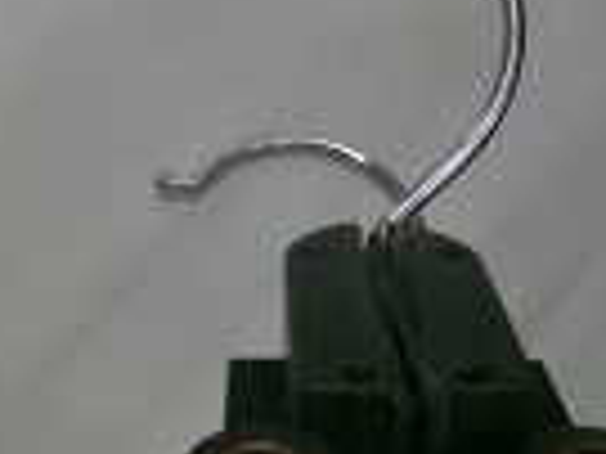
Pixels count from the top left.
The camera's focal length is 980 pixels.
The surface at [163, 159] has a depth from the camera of 19.5 cm.
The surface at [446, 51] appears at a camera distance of 22.0 cm.
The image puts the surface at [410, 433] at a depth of 8.0 cm.
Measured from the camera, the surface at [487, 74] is 21.8 cm away.
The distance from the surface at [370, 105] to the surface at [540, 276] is 5.1 cm.
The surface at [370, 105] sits 20.9 cm from the camera.
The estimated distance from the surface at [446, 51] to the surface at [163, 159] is 7.0 cm.
